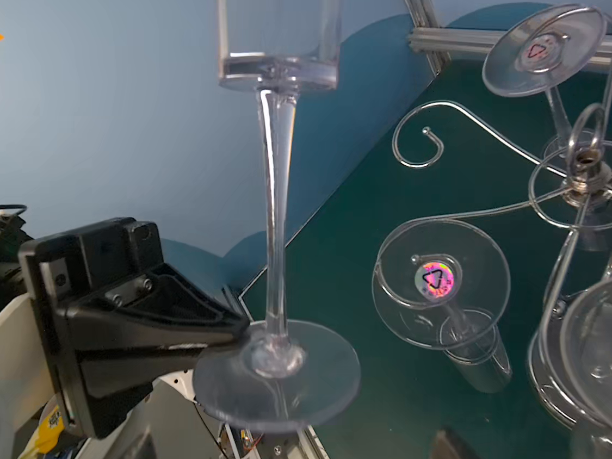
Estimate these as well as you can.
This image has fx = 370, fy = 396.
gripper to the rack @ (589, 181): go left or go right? Right
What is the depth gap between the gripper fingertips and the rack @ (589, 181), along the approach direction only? ~13.2 cm
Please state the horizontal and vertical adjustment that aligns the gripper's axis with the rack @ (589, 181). 17.1 cm to the right and 2.3 cm up
